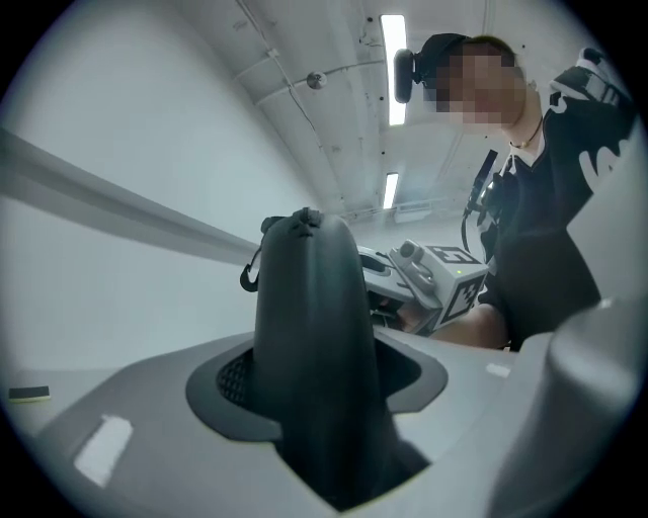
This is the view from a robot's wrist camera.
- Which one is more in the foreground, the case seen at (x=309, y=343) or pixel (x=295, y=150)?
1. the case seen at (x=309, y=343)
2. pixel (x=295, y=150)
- 1. the case seen at (x=309, y=343)
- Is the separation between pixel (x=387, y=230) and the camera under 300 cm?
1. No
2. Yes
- 1. No
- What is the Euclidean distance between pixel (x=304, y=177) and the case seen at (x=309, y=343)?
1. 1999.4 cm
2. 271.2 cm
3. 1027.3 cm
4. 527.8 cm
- 2. 271.2 cm
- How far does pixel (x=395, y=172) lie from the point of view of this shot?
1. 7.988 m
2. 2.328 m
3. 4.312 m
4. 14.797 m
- 2. 2.328 m
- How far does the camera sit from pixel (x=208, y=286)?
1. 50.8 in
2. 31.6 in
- 2. 31.6 in
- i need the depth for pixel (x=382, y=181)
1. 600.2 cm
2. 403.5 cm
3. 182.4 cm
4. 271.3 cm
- 4. 271.3 cm
